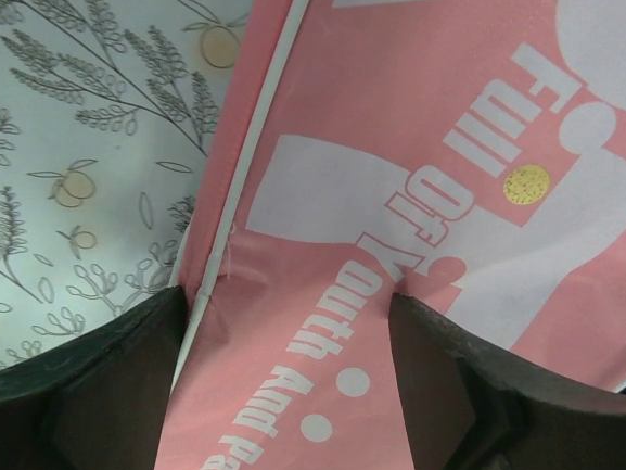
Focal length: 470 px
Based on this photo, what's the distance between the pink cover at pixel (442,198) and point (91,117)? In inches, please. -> 4.1
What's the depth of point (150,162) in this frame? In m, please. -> 0.143
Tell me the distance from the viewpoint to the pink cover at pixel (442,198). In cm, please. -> 13.8
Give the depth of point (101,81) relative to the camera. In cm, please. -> 12.6
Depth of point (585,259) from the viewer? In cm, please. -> 15.0
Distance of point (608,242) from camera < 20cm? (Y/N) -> Y
